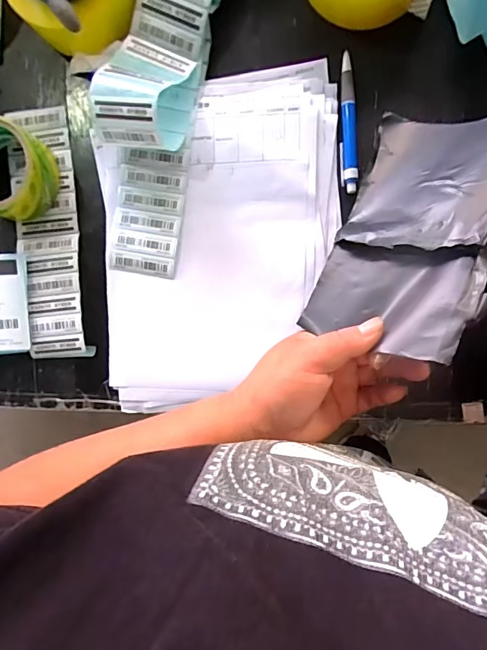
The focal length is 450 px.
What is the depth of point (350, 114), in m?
0.42
